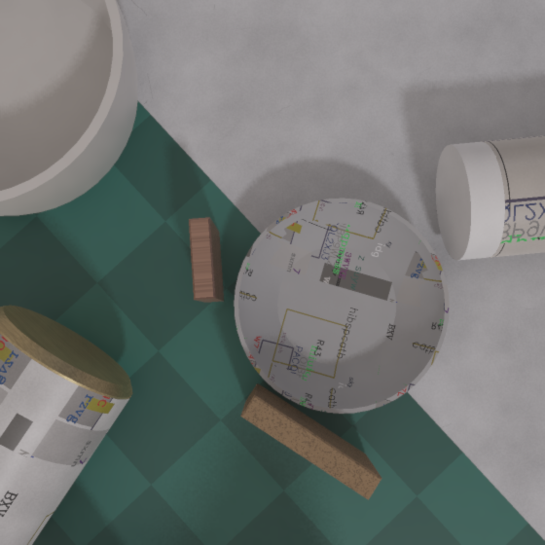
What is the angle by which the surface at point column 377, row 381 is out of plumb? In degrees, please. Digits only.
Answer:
42
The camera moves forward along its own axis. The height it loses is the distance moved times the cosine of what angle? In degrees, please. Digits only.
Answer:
4
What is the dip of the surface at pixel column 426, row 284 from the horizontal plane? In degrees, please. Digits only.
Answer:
51
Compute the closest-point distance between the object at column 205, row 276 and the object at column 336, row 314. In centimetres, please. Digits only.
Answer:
0.7
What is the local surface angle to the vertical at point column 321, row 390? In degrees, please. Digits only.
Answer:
40
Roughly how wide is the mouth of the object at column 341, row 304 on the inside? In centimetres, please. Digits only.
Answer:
9.9
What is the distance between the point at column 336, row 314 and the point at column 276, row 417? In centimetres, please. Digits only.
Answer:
7.1
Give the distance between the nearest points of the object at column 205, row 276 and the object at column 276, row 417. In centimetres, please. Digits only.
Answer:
4.6
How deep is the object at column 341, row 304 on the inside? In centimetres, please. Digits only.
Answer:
2.3
